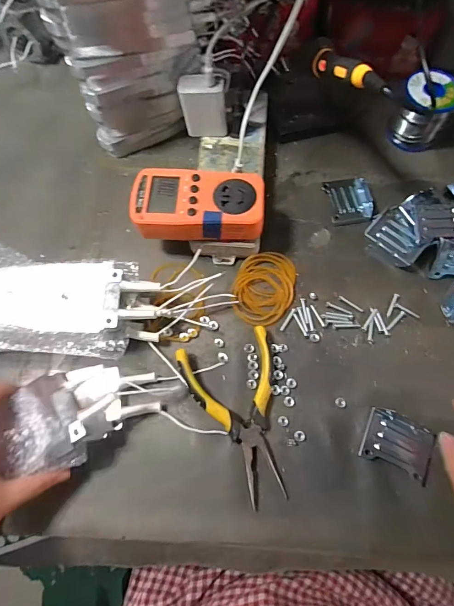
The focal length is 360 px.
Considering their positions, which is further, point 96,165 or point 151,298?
point 96,165

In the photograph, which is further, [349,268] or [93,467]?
[349,268]

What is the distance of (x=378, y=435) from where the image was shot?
12.54 inches

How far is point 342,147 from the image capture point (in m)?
0.459

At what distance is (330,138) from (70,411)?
0.432 metres

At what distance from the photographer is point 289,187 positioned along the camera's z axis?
43.3 cm

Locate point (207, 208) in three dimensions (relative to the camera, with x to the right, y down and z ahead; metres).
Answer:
(-0.018, -0.090, 0.344)

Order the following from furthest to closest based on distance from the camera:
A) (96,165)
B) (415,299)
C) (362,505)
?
(96,165)
(415,299)
(362,505)

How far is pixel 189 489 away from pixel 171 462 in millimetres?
28

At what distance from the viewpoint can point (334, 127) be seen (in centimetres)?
46.5

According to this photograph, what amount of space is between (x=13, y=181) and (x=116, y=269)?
0.743 feet

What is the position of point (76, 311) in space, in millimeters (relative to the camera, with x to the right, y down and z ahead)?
(-132, 7, 324)

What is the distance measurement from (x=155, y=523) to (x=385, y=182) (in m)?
0.440

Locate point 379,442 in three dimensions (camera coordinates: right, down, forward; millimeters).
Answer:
(137, 126, 316)

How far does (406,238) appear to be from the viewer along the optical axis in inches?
15.23

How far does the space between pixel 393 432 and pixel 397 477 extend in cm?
3.7

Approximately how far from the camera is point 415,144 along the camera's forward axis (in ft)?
1.475

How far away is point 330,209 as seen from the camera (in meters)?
0.415

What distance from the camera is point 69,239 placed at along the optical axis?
0.415 m

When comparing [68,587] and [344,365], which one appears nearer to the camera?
[344,365]

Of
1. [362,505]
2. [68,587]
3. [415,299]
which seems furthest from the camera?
[68,587]

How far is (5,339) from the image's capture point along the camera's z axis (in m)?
0.320

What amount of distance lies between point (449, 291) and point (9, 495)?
1.451 feet
